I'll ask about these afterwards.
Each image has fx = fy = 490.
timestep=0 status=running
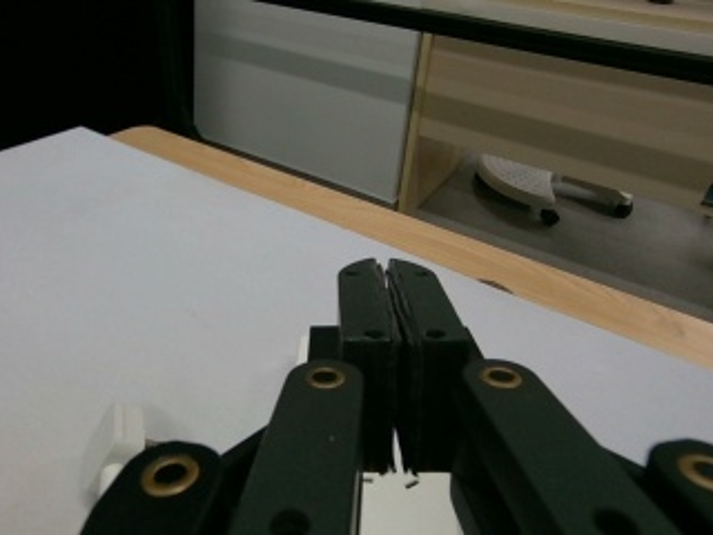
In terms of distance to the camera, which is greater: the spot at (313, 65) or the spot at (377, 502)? The spot at (313, 65).
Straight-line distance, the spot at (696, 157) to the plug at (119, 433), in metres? 1.42 metres.
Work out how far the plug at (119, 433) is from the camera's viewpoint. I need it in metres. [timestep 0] 0.23 metres.
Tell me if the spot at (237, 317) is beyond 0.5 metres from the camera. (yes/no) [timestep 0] No.
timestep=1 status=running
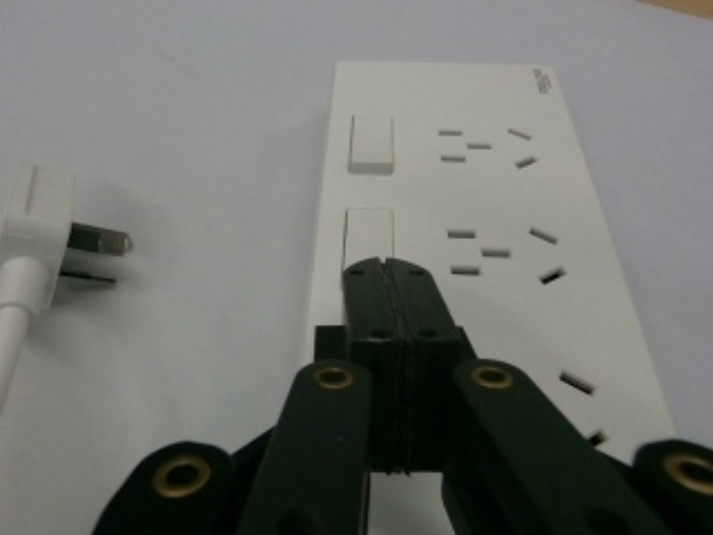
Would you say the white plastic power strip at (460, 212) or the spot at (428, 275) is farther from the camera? The white plastic power strip at (460, 212).
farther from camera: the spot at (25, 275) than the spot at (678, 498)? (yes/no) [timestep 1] Yes.
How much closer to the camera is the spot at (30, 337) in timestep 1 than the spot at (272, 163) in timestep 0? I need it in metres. 1.64 metres.
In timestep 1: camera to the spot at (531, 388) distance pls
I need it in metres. 0.07 metres.
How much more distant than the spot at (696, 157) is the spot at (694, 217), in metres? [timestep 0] 0.73 metres.
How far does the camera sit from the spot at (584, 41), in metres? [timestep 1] 0.24 metres.
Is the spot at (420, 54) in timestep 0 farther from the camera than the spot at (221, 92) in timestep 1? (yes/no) Yes.
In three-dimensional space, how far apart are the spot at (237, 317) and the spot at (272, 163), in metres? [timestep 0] 1.51 metres.
